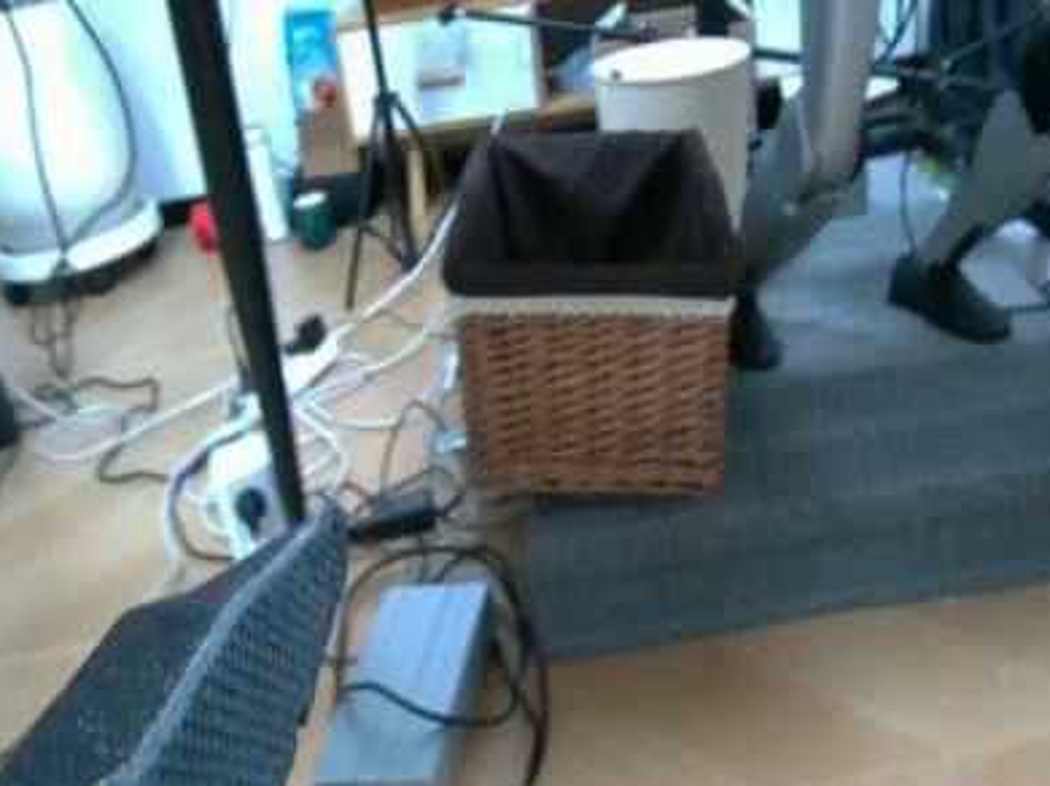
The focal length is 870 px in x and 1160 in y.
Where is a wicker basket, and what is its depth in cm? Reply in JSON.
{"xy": [588, 222], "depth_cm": 127.8}
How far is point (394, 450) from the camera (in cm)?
143.6
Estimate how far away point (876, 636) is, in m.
1.007
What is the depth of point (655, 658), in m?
1.022
